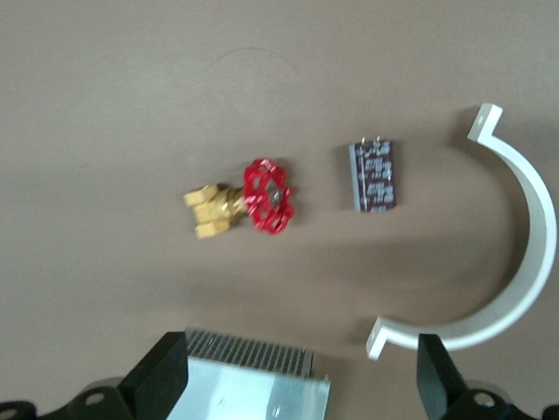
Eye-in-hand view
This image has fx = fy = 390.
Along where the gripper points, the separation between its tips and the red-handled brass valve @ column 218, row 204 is 4 in.
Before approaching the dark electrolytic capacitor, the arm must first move 2 in to the right and 3 in up.
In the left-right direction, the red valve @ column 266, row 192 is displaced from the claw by 1 in to the left.
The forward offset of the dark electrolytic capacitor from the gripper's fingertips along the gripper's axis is 4 in.
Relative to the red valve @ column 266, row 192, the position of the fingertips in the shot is lower.
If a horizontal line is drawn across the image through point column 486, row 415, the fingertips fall above it.
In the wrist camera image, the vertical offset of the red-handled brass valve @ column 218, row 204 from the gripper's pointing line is 2 in up.
